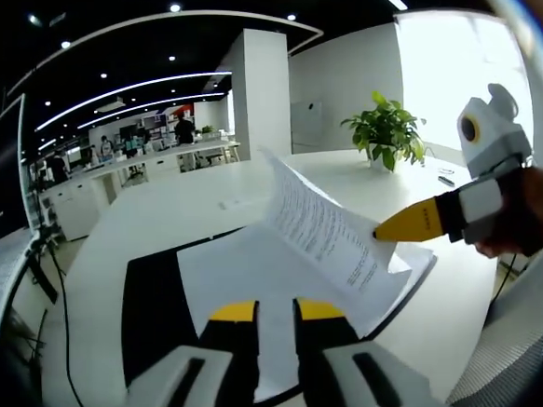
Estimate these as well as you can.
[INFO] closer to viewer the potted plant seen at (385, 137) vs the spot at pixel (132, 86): the potted plant seen at (385, 137)
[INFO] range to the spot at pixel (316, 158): 4 feet
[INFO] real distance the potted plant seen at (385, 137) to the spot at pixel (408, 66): 7 feet
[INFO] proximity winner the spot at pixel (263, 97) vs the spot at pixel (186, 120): the spot at pixel (263, 97)
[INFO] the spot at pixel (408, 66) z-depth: 5 feet
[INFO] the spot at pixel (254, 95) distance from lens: 8 feet
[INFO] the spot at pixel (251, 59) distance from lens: 8 feet
